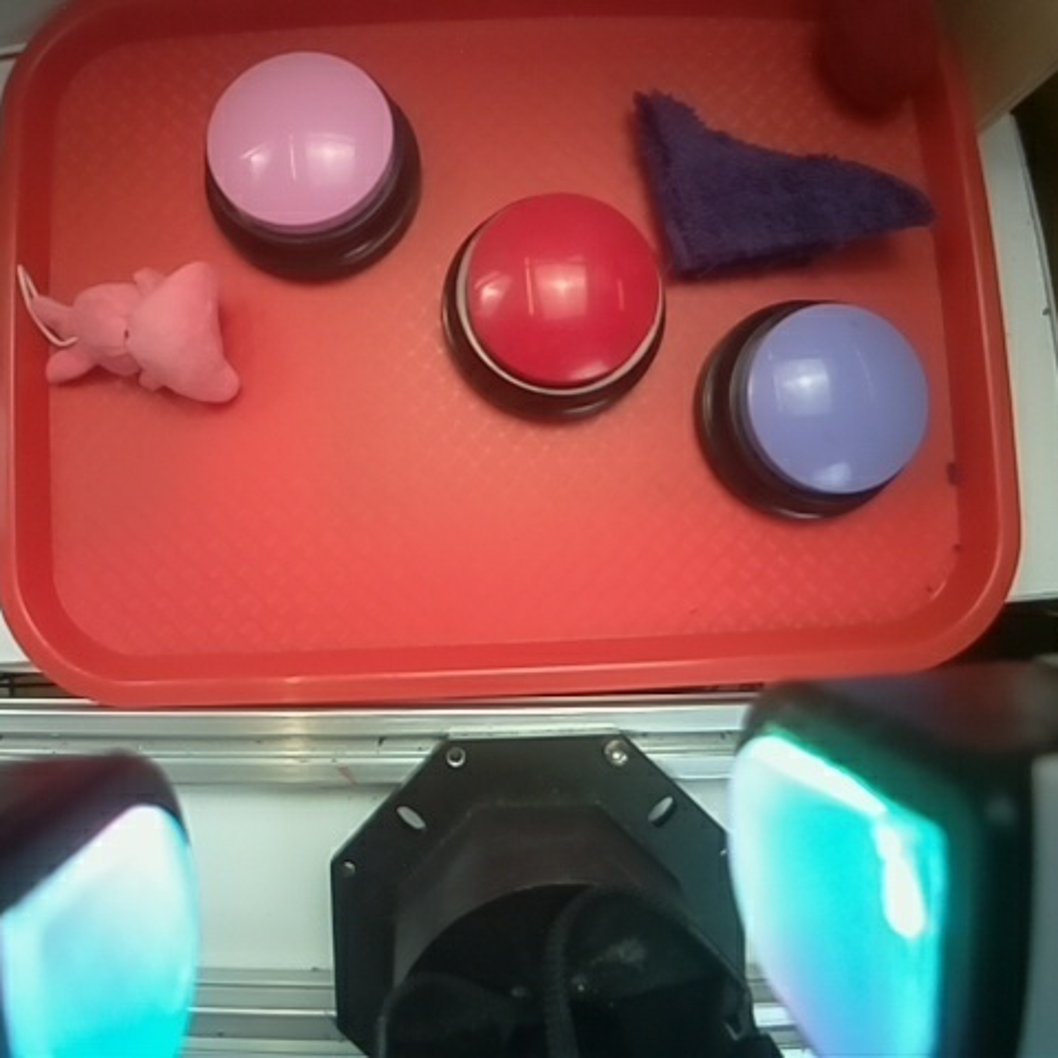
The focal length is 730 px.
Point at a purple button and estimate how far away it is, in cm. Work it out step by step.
Position in the image: (303, 126)
Edge pixels: (208, 143), (393, 143)
Size in the image = 393 − 208 = 185 px
Physical size ≈ 6.9 cm
Depth = focal length × physical size ÷ size in the image = 730 × 6.9 ÷ 185 = 27.2 cm
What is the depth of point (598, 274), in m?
0.258
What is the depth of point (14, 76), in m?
0.291
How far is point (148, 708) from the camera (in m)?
0.285
